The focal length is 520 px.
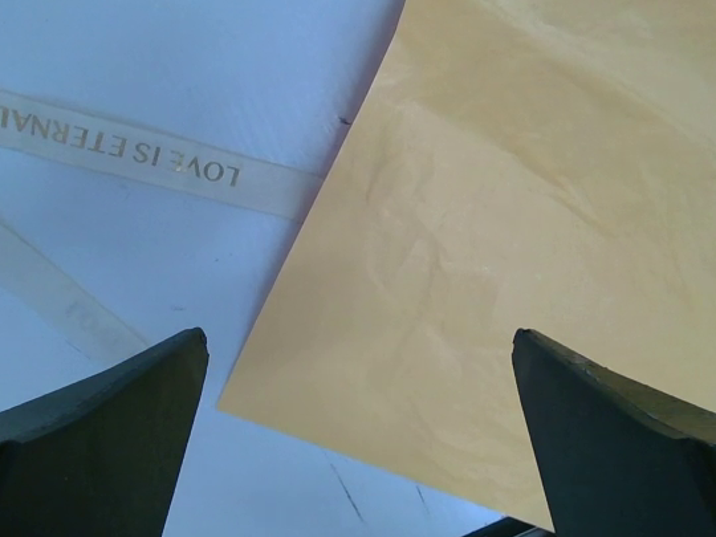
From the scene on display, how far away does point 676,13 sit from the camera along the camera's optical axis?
25.8 centimetres

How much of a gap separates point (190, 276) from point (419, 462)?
17.4 centimetres

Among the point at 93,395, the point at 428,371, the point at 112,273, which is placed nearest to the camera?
the point at 93,395

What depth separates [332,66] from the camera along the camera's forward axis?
0.25 metres

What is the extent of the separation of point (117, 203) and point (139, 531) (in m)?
0.19

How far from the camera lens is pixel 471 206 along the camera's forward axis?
273 mm

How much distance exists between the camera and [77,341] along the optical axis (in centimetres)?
27.2

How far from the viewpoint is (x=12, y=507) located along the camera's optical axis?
2.67 inches

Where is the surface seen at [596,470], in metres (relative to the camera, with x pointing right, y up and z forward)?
(0.045, -0.038, 0.095)

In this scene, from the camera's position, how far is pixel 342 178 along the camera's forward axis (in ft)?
0.86

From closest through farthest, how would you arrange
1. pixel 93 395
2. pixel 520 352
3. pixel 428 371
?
pixel 93 395, pixel 520 352, pixel 428 371

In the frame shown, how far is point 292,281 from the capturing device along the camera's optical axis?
0.27 meters

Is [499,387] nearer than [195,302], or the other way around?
[195,302]

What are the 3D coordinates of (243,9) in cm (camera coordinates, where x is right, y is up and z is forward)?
(-5.2, 11.7, 23.9)

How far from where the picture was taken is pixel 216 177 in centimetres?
25.7

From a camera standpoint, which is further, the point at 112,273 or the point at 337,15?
the point at 112,273

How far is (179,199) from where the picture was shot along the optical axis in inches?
10.16

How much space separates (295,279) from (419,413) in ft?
0.36

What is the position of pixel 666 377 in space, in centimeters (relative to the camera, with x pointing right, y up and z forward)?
(19.1, -6.7, 31.5)

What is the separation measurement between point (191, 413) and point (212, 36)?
0.585ft

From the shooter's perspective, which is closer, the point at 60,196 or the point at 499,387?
the point at 60,196

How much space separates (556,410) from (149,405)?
0.292 ft

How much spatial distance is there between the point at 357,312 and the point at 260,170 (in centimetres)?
9.0
